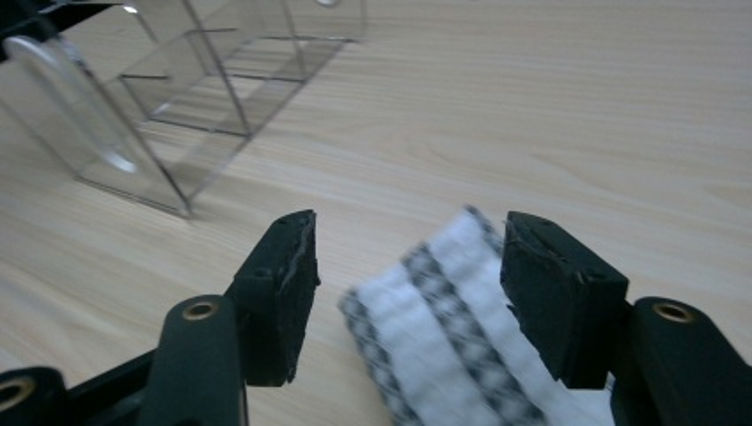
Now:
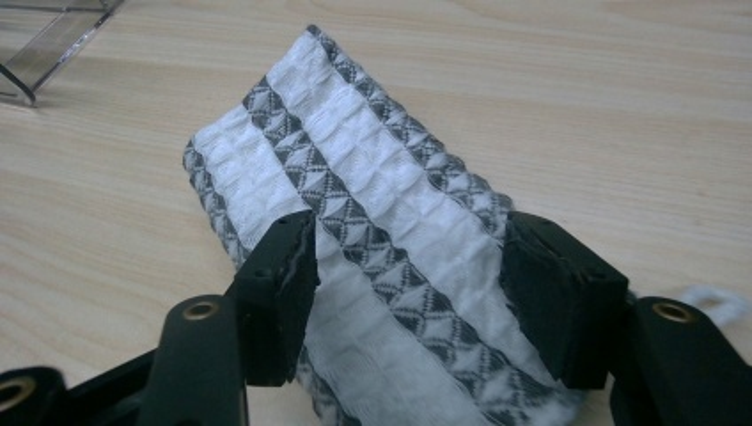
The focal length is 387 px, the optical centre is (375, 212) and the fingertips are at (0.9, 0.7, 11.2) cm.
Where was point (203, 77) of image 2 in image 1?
[335, 209]
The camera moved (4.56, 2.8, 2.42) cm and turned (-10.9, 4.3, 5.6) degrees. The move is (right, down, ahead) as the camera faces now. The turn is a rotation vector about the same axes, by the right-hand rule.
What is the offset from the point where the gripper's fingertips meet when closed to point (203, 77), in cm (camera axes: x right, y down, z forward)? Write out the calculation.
In image 1: (335, 209)
Lens distortion: small
With the camera's turn undone = (335, 209) rotated by (10.9, -4.3, -5.6) degrees = (300, 140)
Parallax in x = 300 - 203 = 97 px
Pixels from centre = 300 - 375 = -75 px
Depth = (focal length * move right - pixels from centre * move ahead) / parallax = (387 * 4.56 - (-75) * 2.42) / 97 = (1764.72 - (-181.5)) / 97 = 1946.22 / 97 = 20.1 cm
Right of the camera: about -9.0 cm
Down from the camera: about -7.1 cm
Offset = (right, down, depth) - fingertips = (-9.0, -7.1, 20.1) - (0.9, 0.7, 11.2) = (-9.9, -7.8, 8.9) cm
Would closing now pinch that exact spot? no
